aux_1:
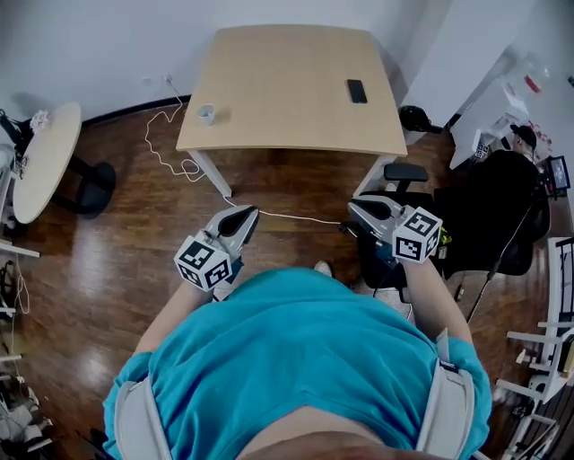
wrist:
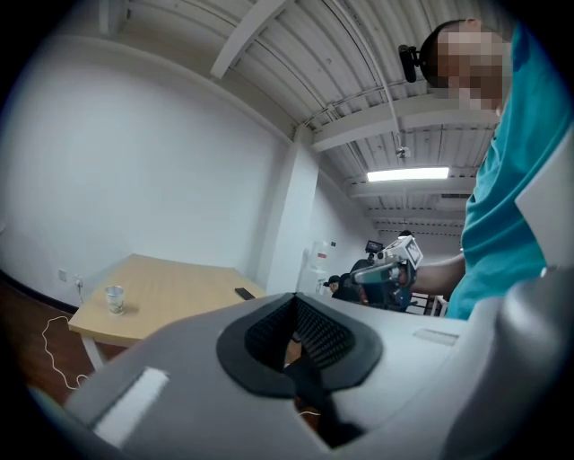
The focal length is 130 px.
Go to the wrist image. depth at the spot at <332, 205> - 2.9 metres
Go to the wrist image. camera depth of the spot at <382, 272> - 0.2 metres
